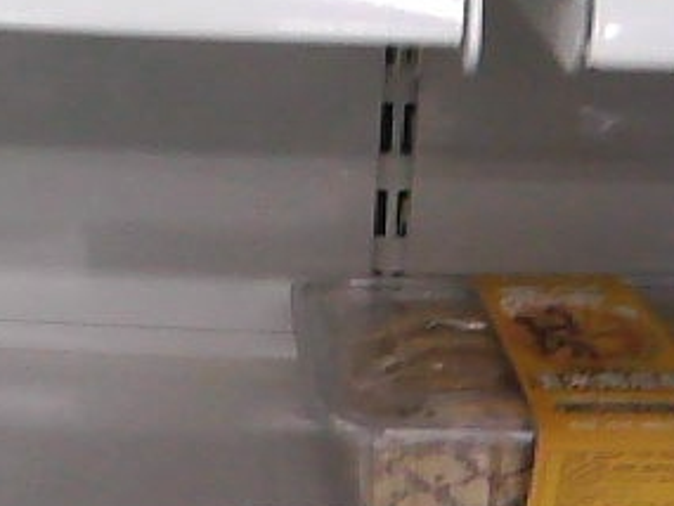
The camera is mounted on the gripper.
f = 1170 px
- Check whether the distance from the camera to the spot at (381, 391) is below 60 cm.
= yes
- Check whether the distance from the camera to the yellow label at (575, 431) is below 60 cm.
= yes
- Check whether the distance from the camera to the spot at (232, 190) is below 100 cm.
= yes
